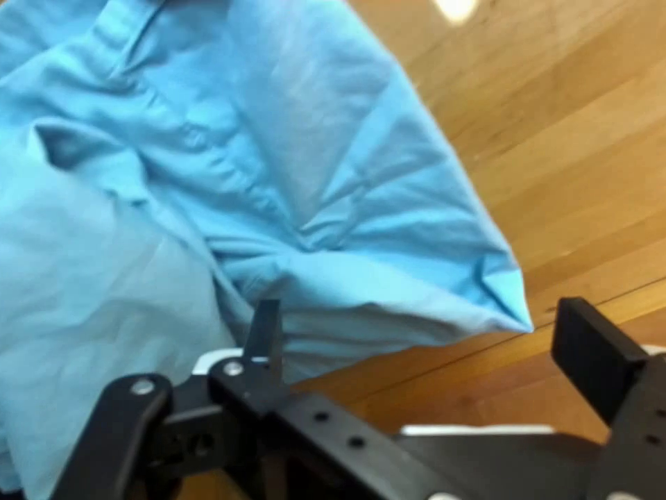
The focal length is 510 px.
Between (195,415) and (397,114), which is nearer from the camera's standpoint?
(195,415)

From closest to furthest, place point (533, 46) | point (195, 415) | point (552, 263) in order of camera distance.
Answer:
point (195, 415) < point (533, 46) < point (552, 263)

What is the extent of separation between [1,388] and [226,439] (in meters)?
0.174

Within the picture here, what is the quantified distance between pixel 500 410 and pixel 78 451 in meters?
0.386

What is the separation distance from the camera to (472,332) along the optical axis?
0.290 m

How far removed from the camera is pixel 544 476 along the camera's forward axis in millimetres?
85

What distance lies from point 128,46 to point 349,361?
0.733 feet

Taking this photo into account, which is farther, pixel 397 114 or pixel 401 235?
pixel 401 235

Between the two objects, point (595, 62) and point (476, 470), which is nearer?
point (476, 470)

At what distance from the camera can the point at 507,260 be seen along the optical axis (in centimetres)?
28.8

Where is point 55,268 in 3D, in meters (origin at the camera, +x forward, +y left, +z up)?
(0.218, 0.120, -0.008)

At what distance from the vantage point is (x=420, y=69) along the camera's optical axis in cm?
22.5

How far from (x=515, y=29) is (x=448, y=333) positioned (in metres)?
0.162

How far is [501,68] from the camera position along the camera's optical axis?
0.737 ft

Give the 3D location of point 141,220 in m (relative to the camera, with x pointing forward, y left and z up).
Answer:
(0.236, 0.089, 0.014)

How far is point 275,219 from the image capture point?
0.893ft

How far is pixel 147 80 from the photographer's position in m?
0.229

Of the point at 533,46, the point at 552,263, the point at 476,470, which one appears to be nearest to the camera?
the point at 476,470

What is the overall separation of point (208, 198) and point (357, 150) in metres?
0.082

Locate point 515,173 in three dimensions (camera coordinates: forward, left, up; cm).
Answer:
(27.0, -9.6, 4.0)

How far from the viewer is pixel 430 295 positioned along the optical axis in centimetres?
26.2

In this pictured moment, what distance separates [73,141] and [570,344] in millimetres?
221

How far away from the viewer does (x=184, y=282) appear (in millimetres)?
249
